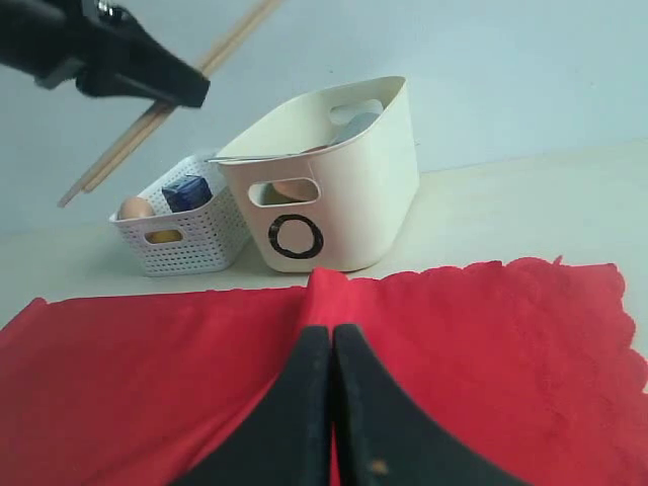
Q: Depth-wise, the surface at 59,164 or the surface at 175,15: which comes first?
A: the surface at 175,15
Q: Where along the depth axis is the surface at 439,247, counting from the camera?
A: 52.9 centimetres
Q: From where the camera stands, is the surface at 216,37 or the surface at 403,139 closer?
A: the surface at 403,139
